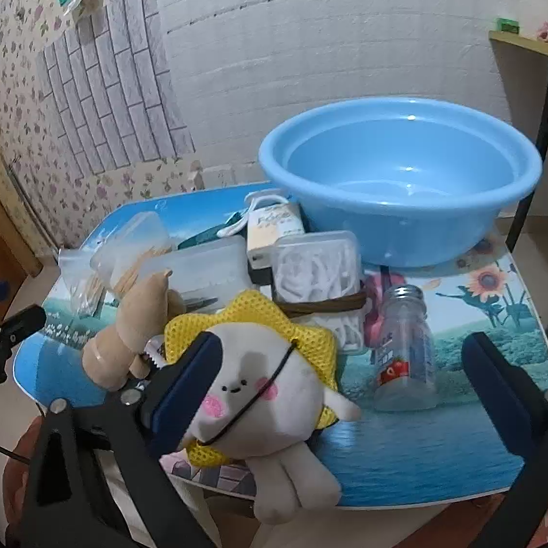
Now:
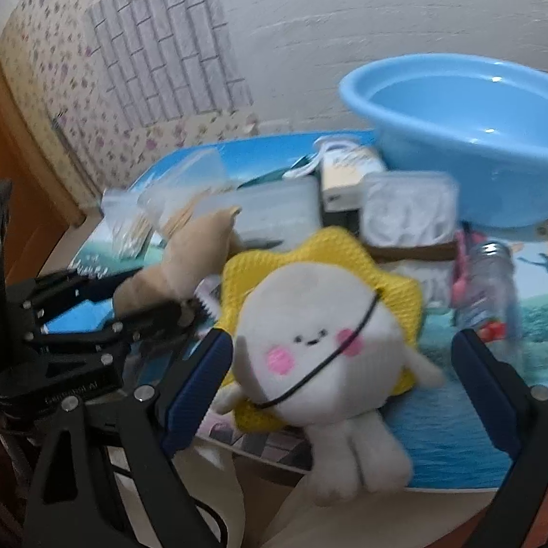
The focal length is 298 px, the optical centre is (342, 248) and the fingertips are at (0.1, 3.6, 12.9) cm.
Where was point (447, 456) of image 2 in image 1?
[377, 478]
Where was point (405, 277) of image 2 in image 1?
[318, 328]
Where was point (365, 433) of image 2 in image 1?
[296, 462]
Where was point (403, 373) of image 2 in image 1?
[323, 410]
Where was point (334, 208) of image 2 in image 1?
[258, 266]
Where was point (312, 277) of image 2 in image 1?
[235, 334]
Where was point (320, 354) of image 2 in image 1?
[244, 400]
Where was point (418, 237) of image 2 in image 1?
[327, 292]
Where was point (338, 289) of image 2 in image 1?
[257, 343]
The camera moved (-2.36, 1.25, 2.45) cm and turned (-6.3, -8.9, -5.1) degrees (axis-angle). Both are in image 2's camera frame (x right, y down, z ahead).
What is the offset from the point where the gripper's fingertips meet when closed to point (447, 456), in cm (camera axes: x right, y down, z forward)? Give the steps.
Match in image 1: (377, 478)
Lens distortion: too large to triangulate
Depth by eye ~ 11.7 cm
Right of the camera ~ 5.3 cm
Down from the camera ~ 10.6 cm
Offset = (right, down, depth) - fingertips = (5.3, 10.6, 11.7) - (0.1, 3.6, 12.9) = (5.2, 7.0, -1.2) cm
If I closed now, would that point be between the fingertips? no
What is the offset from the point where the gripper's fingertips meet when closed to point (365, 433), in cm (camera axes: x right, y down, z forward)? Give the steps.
Match in image 1: (296, 462)
Lens distortion: too large to triangulate
Depth by eye ~ 11.5 cm
Right of the camera ~ 1.0 cm
Down from the camera ~ 8.3 cm
Offset = (right, down, depth) - fingertips = (1.0, 8.3, 11.5) - (0.1, 3.6, 12.9) = (0.9, 4.7, -1.4) cm
If I closed now, would that point be between the fingertips? no
